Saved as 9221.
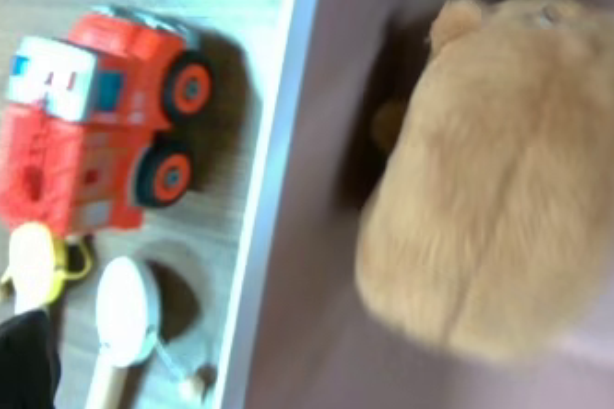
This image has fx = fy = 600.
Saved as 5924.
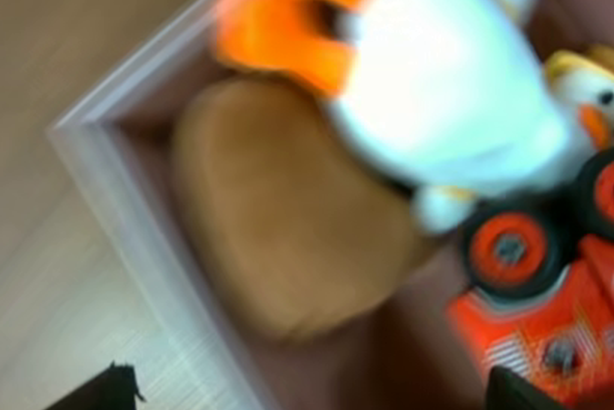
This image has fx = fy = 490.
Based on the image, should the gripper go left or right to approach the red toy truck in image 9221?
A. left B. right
A. left

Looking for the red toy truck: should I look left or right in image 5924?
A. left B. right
B. right

